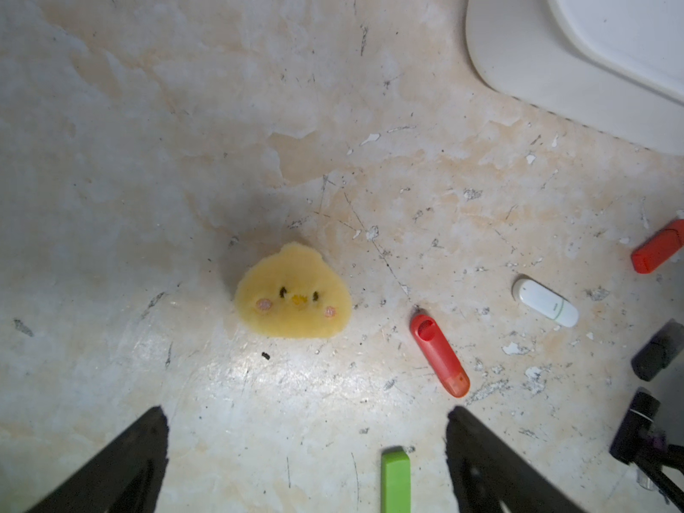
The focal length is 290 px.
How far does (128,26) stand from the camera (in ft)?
0.461

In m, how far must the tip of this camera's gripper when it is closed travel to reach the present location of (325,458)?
0.119

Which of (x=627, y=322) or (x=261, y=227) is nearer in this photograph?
(x=261, y=227)

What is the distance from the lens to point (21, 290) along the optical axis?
13.4 centimetres

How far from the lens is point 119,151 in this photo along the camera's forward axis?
14.3 cm

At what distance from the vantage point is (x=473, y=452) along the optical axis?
0.083 meters

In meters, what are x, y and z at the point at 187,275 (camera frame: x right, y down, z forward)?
(-0.089, 0.010, 0.157)

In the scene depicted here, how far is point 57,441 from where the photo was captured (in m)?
0.143

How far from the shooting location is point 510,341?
8.81 inches

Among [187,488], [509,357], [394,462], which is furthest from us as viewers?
[509,357]

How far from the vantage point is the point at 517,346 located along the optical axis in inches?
8.90

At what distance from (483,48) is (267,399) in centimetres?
23.9

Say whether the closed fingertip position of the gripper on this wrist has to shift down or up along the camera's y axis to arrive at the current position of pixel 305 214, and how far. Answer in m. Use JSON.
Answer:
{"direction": "up", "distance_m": 0.074}

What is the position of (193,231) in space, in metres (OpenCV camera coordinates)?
(-0.084, -0.013, 0.156)

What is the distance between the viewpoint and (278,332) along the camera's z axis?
0.149m

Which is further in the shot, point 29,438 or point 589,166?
point 589,166

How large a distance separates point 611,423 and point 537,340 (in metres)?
0.108

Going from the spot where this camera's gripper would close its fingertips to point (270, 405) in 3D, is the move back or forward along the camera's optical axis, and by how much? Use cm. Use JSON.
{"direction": "forward", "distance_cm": 8.1}

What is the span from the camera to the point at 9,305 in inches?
5.22

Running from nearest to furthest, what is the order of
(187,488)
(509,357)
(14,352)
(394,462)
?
(14,352)
(187,488)
(394,462)
(509,357)

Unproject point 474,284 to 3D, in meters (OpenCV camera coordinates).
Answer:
(0.092, 0.019, 0.212)

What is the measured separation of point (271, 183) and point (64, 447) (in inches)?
7.01

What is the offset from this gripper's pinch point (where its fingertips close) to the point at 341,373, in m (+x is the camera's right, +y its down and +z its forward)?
(0.007, 0.021, 0.093)

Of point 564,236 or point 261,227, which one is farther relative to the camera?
point 564,236

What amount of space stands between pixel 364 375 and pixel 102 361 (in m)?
0.154

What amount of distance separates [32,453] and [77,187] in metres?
0.136

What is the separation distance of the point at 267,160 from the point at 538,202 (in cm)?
19.5
